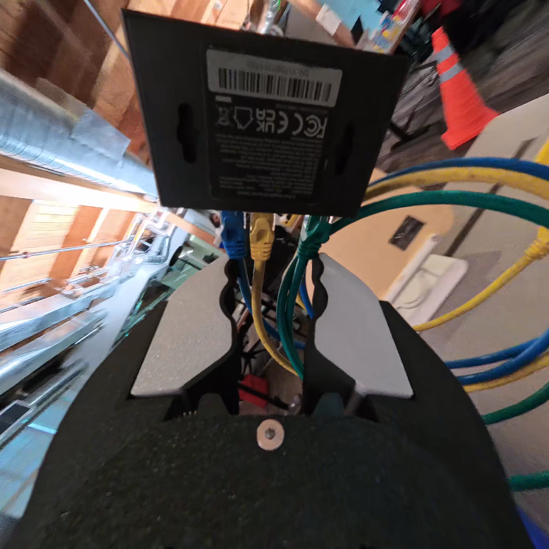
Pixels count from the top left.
Prompt: Depth estimate for pixel (23,530), please. Tell me briefly.
Response: The camera is 4.0 centimeters from pixel (23,530).

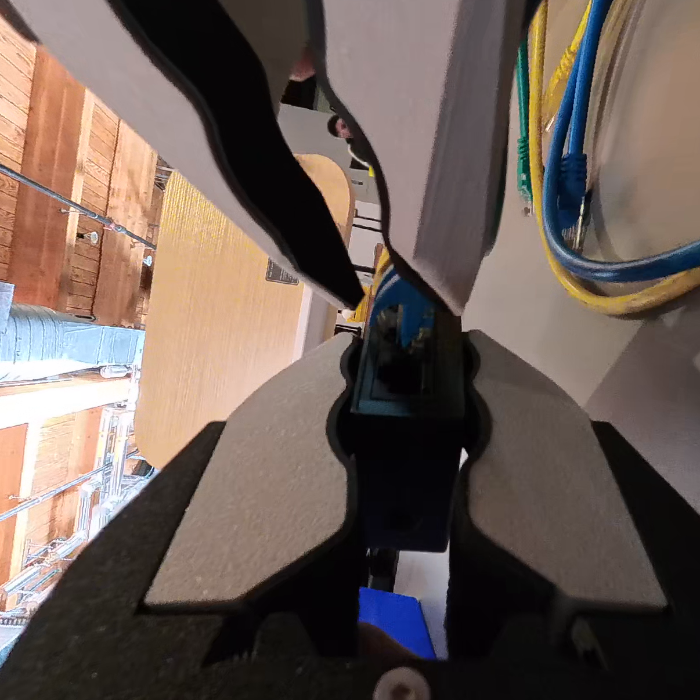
Prompt: Depth estimate for pixel (358,555), please. Tell me briefly.
Response: The camera is 7.5 centimeters from pixel (358,555).

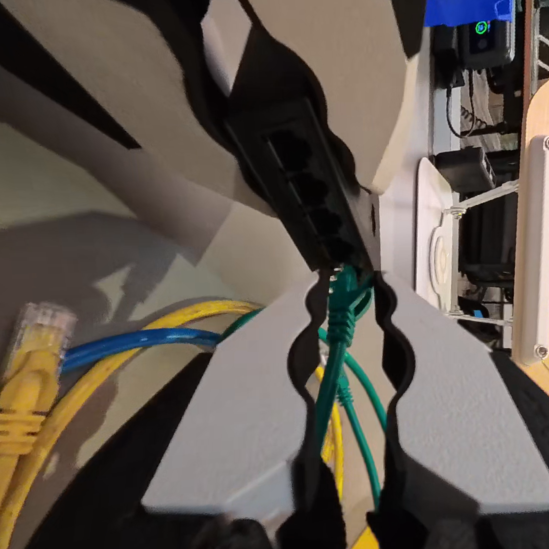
Prompt: Depth estimate for pixel (285,536), please. Tell me briefly.
Response: The camera is 22.0 centimeters from pixel (285,536).

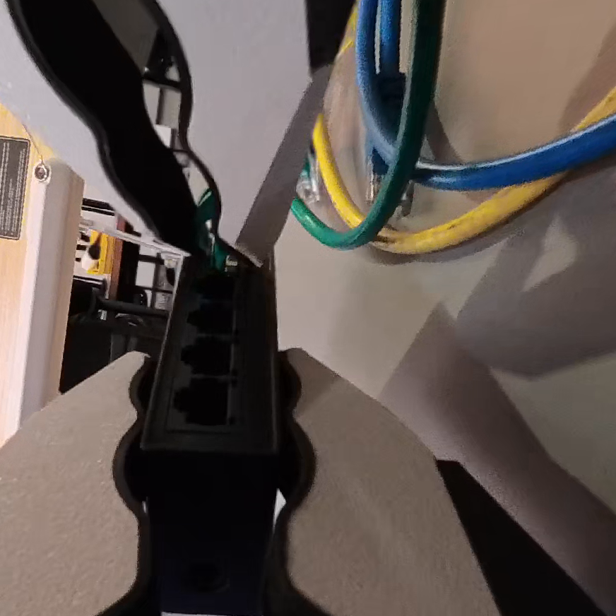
Prompt: Depth estimate for pixel (63,472), please. Tell me briefly.
Response: The camera is 8.2 centimeters from pixel (63,472).

